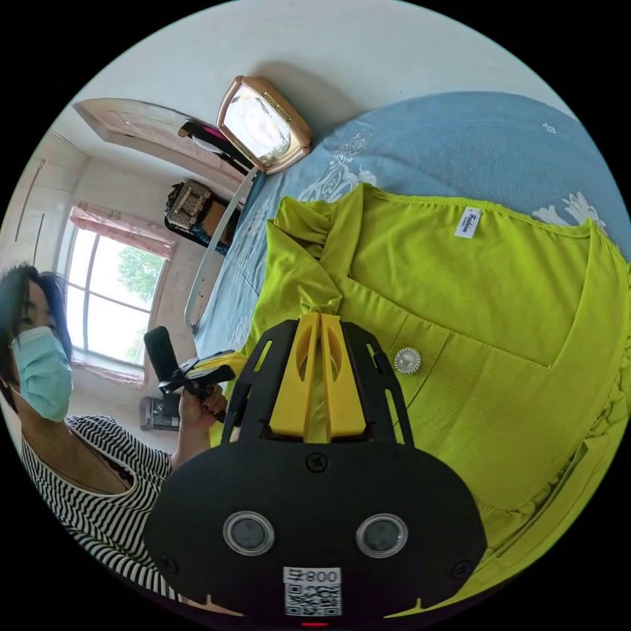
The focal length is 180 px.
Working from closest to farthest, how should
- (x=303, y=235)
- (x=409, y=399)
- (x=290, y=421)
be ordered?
(x=290, y=421) → (x=409, y=399) → (x=303, y=235)

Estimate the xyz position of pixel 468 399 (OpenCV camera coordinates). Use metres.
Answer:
(0.106, 0.056, 0.097)

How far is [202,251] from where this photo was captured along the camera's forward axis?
2.44 meters

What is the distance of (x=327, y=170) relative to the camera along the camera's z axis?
334 millimetres

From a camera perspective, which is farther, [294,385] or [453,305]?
[453,305]

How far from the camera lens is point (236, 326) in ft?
1.50

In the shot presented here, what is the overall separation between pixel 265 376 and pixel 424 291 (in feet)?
0.46

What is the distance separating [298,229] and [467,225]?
8.47 inches

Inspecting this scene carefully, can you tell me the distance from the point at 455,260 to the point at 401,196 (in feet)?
0.36

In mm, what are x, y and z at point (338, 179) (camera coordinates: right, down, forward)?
(38, -269, 292)

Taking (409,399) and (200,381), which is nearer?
(409,399)

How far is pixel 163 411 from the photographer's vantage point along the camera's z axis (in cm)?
262.9

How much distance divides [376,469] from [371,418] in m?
0.02

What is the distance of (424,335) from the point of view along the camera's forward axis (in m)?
0.13

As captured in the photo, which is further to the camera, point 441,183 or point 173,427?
point 173,427

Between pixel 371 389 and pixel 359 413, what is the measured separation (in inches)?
0.50

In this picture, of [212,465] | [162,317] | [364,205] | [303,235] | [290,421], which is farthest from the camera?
[162,317]

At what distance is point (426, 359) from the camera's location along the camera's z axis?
0.13 m

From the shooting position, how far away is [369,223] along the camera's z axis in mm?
202

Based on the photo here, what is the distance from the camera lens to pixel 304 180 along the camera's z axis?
1.328 feet

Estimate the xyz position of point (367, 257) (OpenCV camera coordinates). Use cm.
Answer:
(5.5, -7.1, 19.5)

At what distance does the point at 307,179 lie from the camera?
0.40 m

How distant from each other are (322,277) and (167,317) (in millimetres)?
3461
